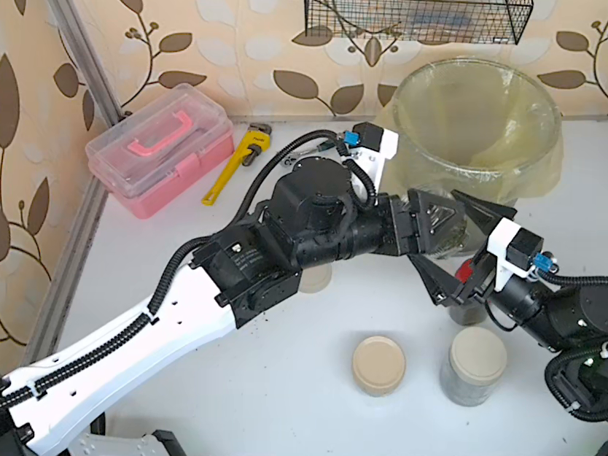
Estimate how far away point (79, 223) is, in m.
1.12
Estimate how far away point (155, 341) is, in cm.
44.6
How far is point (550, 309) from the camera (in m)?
0.58
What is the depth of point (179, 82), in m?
1.13
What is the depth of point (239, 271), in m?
0.49
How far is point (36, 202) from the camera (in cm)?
97.1
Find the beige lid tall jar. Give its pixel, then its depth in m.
(477, 356), 0.760 m
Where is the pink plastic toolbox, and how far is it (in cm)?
(149, 159), 101.4 cm
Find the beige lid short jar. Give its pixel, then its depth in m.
(379, 366), 0.811 m
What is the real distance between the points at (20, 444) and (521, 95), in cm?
81.4
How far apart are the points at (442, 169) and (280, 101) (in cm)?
54.9
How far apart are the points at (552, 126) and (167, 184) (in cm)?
69.9
